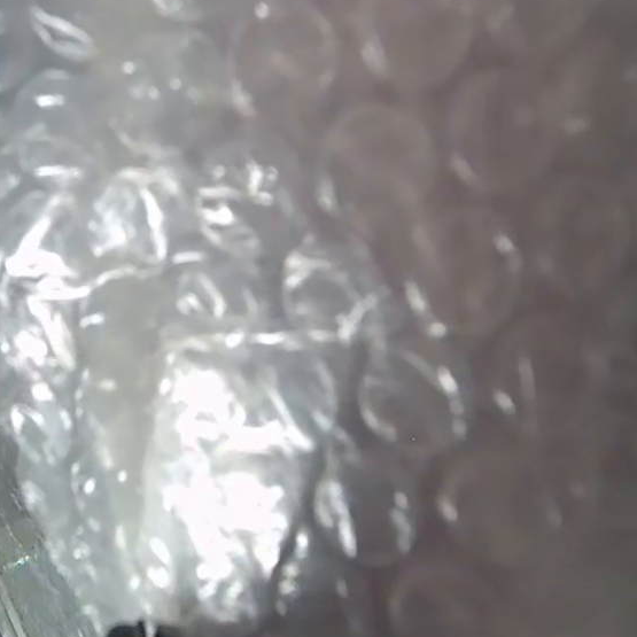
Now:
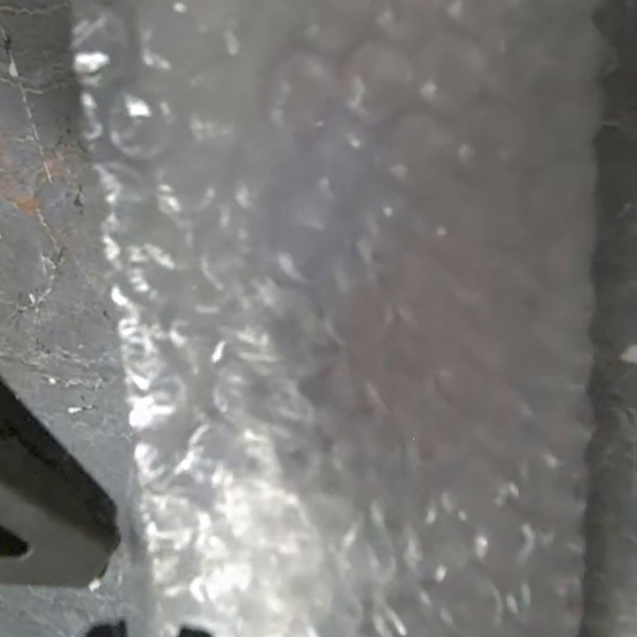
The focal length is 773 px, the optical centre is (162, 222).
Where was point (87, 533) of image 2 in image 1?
moved
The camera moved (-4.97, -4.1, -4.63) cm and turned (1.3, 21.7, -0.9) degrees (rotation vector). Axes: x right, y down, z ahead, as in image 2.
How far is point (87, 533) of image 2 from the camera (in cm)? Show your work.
In image 1: it moved, so can't triangulate
Depth ≈ 14.6 cm
